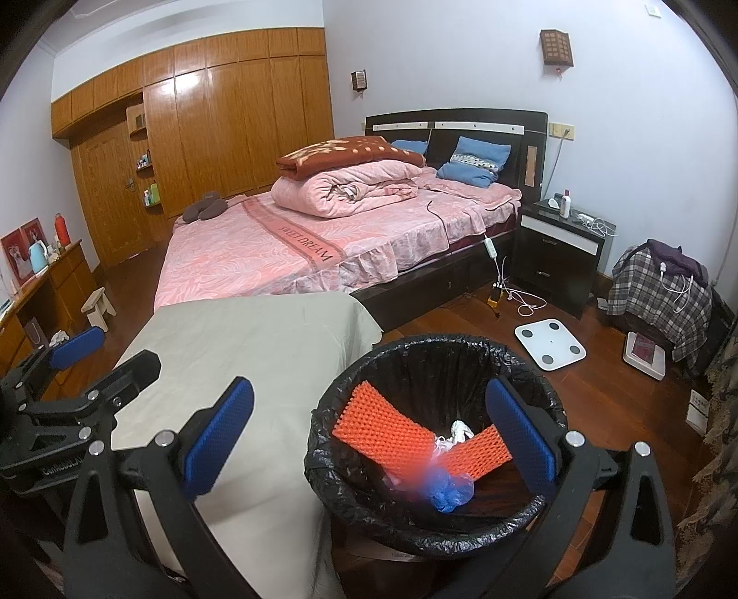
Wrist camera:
Question: Estimate depth: the surface at (546, 255). (in metres) A rough figure will do. Answer in a sentence.
Answer: The distance from the camera to the surface at (546, 255) comes out to 1.3 m.

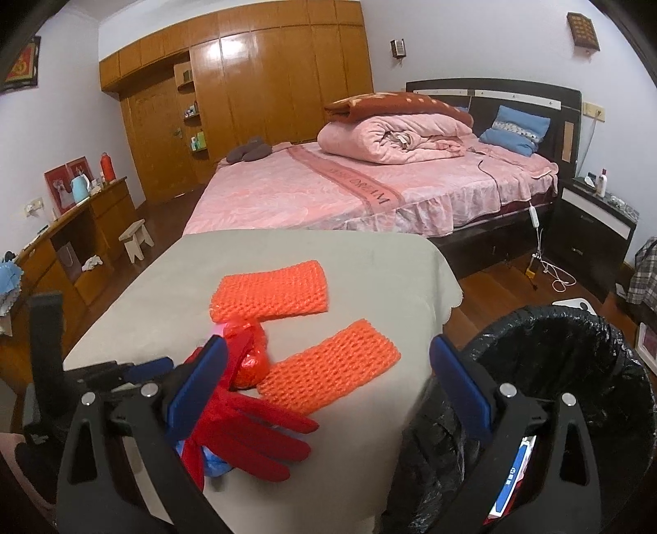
Question: Estimate depth: the surface at (172, 216). (in metres) A rough figure will do. Answer in a sentence.
Answer: The distance from the camera to the surface at (172, 216) comes out to 2.5 m.

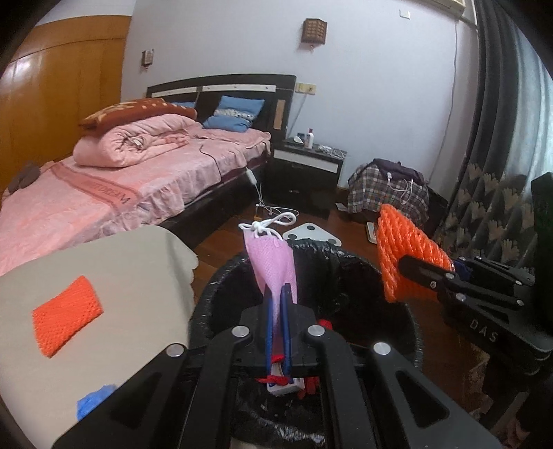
Question: Estimate depth: the surface at (357, 284). (in metres) A rough figure will do. Answer in a sentence.
Answer: The distance from the camera to the surface at (357, 284) comes out to 0.4 m.

